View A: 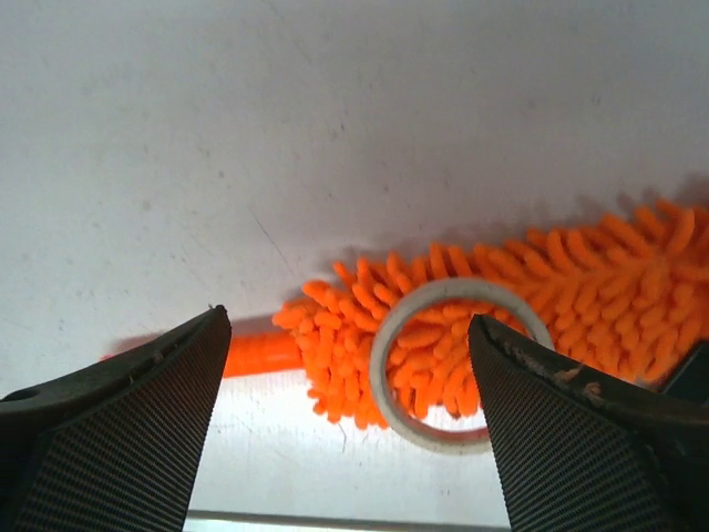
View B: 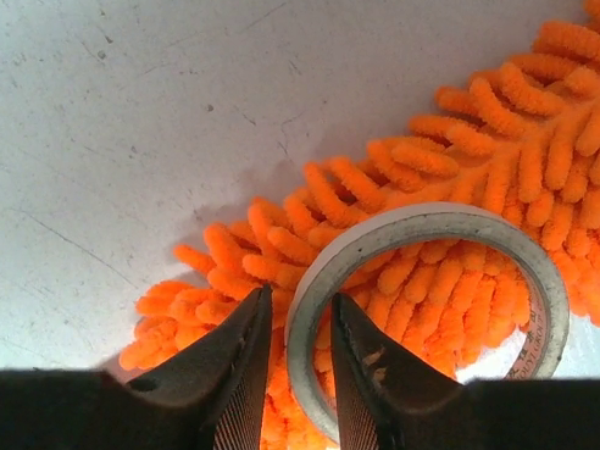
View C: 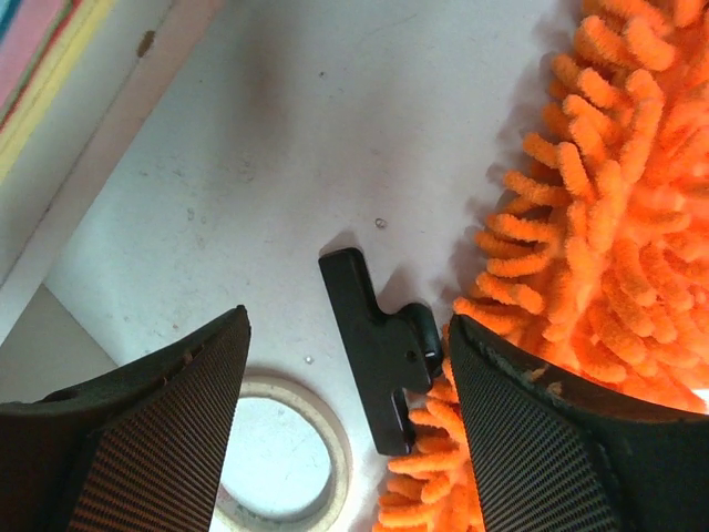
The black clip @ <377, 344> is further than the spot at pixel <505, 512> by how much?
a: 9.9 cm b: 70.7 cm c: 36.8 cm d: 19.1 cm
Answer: a
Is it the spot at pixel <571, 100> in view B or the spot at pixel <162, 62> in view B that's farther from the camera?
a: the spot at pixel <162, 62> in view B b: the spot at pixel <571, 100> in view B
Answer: a
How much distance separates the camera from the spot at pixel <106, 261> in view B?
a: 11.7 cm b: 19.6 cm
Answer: b
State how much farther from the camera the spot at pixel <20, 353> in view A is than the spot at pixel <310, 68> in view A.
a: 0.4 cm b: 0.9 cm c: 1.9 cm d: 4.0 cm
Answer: d
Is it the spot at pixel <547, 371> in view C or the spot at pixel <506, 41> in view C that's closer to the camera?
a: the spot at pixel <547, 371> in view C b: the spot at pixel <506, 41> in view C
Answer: a
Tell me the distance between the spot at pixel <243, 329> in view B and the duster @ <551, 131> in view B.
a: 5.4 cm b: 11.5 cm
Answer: b
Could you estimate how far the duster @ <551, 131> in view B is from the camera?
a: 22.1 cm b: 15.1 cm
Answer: b
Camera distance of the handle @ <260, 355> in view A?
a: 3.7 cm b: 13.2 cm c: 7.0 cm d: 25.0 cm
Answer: d
